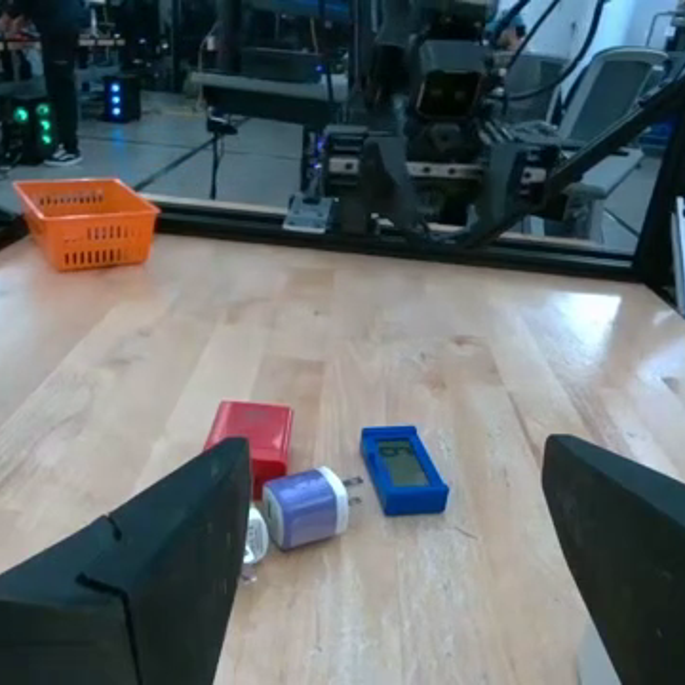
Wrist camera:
In image terms, is the red block left of the end effector? Yes
Would a 600 millimetres advance of the TCP along its approach vector fall short of the red block? No
